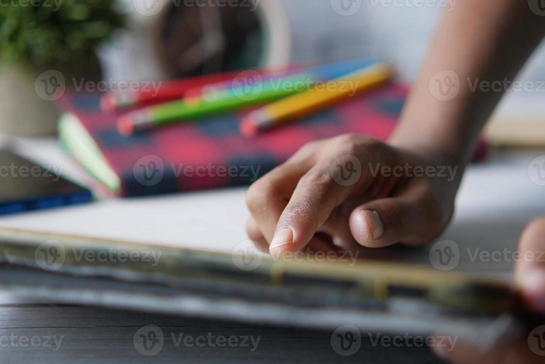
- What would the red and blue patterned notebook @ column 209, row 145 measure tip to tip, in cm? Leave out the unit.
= 19.0
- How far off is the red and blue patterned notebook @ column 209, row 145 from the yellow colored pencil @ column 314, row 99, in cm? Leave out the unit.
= 8.7
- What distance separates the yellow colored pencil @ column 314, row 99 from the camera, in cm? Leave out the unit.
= 52.0
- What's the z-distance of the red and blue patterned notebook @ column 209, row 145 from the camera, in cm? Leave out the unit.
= 47.0
